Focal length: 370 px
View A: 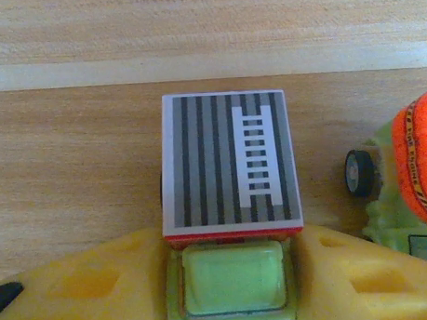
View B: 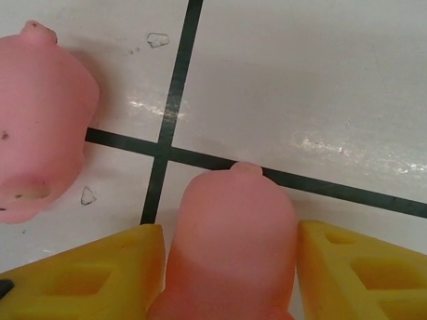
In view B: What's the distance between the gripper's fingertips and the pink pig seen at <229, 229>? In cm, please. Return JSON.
{"answer_cm": 1.7}
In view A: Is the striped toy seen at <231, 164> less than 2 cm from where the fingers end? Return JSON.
{"answer": false}
